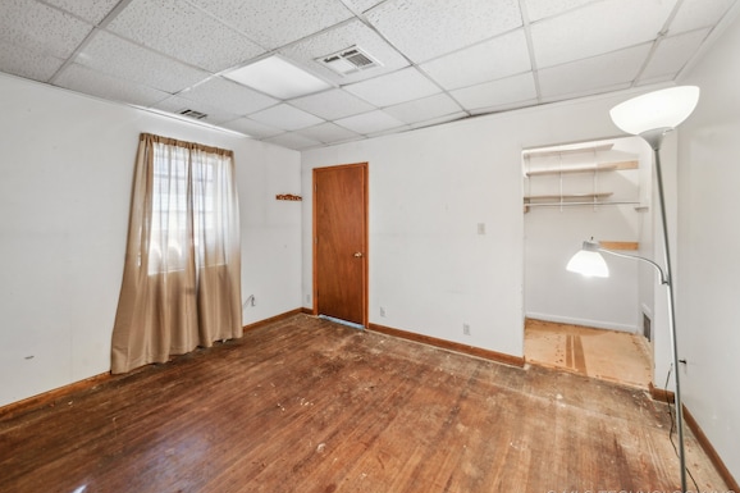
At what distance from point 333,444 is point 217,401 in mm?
1140

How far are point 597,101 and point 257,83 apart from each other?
2.97 m

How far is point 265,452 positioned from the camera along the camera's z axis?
194cm

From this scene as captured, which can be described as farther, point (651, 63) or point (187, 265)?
point (187, 265)

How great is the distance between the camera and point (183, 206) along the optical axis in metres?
3.21

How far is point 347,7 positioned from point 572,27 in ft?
4.27

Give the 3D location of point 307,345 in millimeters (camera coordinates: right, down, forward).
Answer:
(-754, 1186, 3601)

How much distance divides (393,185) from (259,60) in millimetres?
2141

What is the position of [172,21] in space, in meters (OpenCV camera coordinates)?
(-1.11, -1.26, 1.62)

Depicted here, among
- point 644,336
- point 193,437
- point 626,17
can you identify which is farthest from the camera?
point 644,336

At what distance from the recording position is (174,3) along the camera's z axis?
1487 mm

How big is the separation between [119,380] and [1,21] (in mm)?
2785

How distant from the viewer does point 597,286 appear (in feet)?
13.5

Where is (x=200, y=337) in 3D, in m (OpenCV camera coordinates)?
(-1.98, 1.05, 3.46)

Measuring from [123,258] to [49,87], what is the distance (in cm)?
152

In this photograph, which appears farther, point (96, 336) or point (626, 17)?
point (96, 336)

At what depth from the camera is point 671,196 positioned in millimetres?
2398

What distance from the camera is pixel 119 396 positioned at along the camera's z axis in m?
2.55

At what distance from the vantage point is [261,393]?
2597 millimetres

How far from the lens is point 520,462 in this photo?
6.09 feet

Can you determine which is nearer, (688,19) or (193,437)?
(688,19)

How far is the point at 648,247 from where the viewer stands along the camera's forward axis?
3.42 metres

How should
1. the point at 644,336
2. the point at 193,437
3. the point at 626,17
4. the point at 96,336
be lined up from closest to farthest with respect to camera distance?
the point at 626,17 < the point at 193,437 < the point at 96,336 < the point at 644,336
